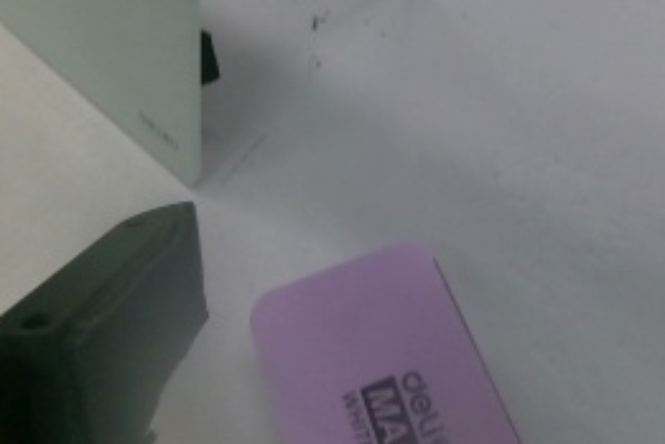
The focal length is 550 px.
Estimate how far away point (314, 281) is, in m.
0.144
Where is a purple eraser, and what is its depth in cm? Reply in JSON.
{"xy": [396, 424], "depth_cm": 12.5}
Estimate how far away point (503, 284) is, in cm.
17.2
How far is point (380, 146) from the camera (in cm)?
20.1
